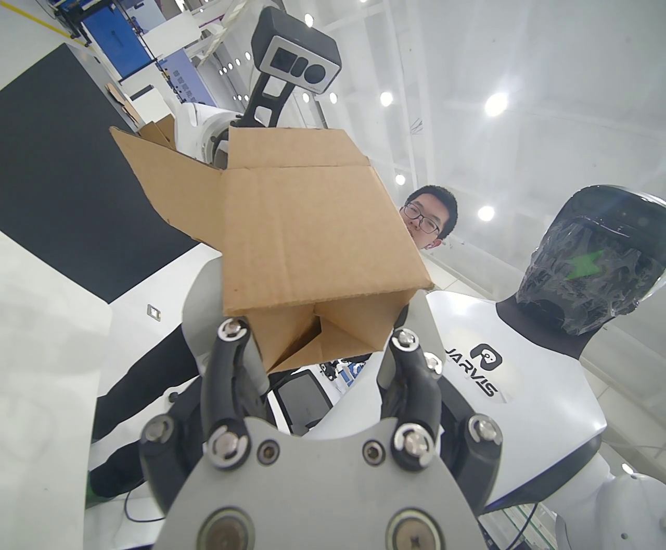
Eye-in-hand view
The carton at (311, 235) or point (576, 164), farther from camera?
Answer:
point (576, 164)
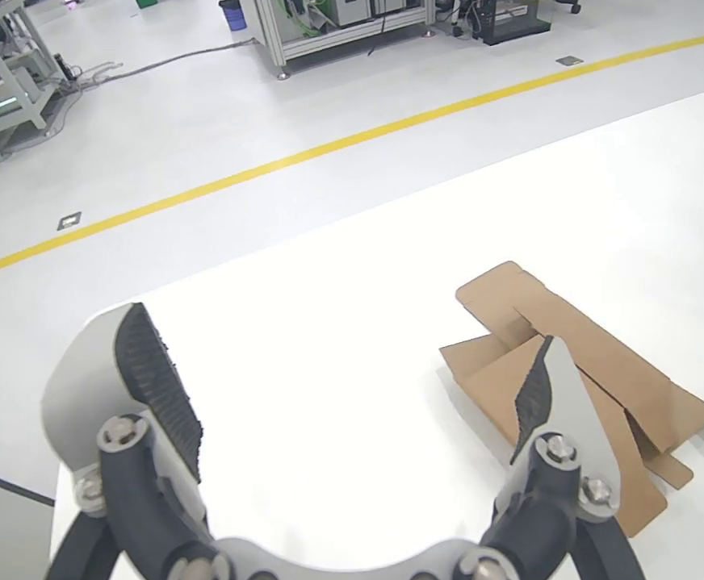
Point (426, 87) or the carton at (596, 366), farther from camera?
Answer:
point (426, 87)
